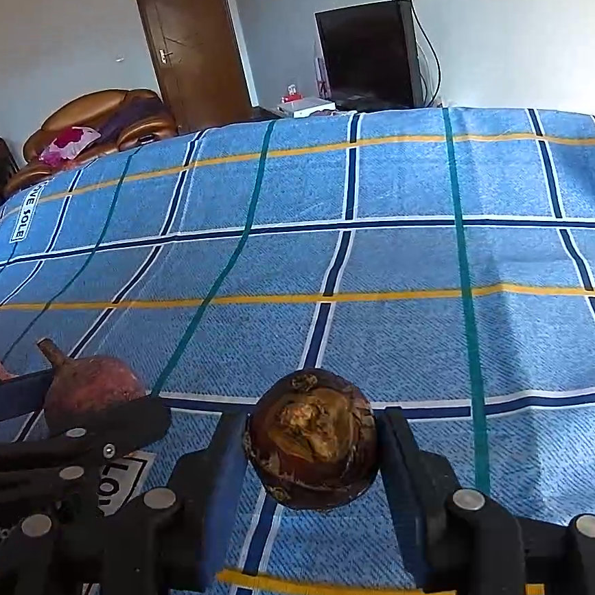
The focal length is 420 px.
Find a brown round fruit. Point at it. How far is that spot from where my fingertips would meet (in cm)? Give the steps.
Where the fingertips would meet: at (313, 425), depth ≈ 12.9 cm
Brown round fruit: at (313, 441), depth ≈ 10.5 cm
Forward = object depth − fingertip depth = 10.5 − 12.9 = -2.4 cm
Right of the fingertips ≈ 0.0 cm
Down from the fingertips ≈ -0.3 cm
Distance = √(forward² + right² + down²) = √((-2.4)² + 0.0² + (-0.3)²) = 2.4 cm
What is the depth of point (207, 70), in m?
3.74
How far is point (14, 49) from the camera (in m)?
2.70
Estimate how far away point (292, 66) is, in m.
2.81
